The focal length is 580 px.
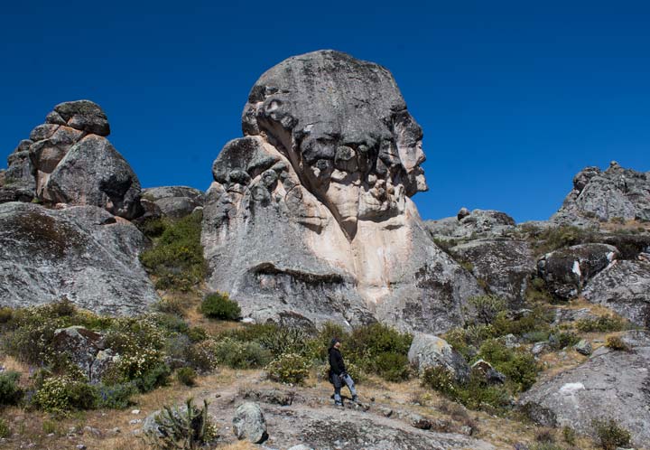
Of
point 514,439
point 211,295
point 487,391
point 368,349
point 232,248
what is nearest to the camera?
point 514,439

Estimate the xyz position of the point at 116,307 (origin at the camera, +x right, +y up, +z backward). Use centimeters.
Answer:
(-740, -293, -2061)

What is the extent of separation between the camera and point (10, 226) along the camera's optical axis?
72.2 feet

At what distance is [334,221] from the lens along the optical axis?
2803 cm

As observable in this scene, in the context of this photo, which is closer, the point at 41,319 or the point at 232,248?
the point at 41,319

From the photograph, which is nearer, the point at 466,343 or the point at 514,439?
the point at 514,439

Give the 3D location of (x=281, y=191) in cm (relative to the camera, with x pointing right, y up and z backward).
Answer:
(-210, 162, -2792)

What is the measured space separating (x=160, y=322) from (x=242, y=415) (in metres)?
9.58

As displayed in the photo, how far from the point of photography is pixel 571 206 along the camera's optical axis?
155 ft

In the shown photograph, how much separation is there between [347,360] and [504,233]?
21.4 metres

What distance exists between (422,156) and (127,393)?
21.6m

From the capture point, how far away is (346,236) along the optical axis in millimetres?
27969

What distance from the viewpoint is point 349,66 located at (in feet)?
101

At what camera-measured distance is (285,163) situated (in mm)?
28500

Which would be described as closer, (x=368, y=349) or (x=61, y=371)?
(x=61, y=371)

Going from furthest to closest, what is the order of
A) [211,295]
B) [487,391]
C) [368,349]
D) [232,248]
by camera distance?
[232,248]
[211,295]
[368,349]
[487,391]

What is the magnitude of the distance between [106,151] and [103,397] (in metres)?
17.2

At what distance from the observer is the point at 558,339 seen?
20469 millimetres

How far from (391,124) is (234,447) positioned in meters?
22.4

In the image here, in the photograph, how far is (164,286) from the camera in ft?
79.5

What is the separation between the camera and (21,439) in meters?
10.4

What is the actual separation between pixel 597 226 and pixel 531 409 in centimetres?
2655

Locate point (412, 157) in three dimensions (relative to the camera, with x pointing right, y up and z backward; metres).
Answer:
(4.58, 3.54, -30.62)
